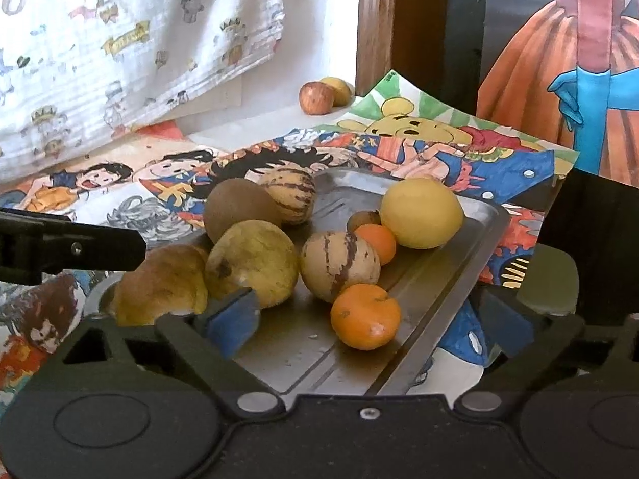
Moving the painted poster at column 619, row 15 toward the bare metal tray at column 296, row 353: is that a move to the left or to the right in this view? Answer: left
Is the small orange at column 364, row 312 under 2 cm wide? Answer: No
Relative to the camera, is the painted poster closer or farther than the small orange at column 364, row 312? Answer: farther
